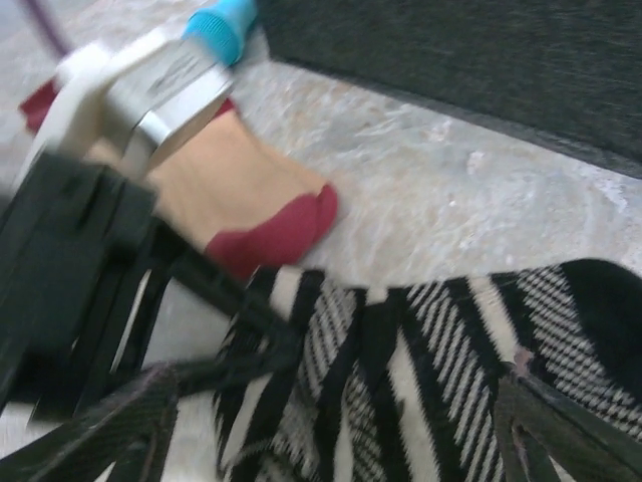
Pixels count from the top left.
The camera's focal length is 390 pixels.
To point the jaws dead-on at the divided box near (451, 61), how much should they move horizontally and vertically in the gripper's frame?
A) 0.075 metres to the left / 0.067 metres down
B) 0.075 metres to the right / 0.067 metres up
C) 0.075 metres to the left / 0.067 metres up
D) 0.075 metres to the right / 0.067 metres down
B
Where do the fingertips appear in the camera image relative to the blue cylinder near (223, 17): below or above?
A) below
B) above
A
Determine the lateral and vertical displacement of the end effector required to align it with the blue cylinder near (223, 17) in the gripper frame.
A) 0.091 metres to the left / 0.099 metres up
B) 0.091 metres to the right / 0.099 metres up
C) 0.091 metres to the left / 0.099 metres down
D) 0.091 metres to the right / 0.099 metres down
A
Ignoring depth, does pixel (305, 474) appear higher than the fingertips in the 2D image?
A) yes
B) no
B
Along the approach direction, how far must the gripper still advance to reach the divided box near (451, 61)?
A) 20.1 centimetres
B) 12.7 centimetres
A
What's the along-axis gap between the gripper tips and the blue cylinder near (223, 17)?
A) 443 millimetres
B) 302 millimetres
B
